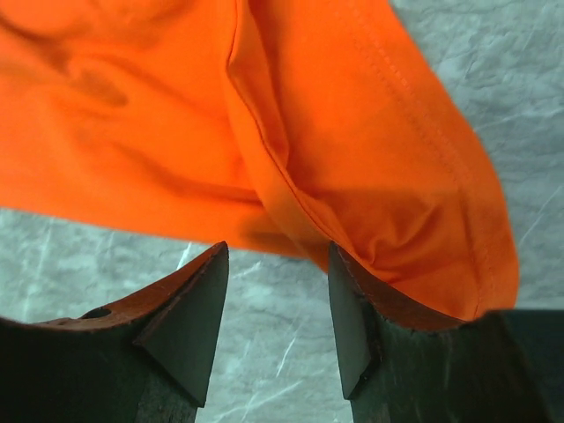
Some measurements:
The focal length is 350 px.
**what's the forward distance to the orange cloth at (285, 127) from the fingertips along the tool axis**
approximately 0.05 m

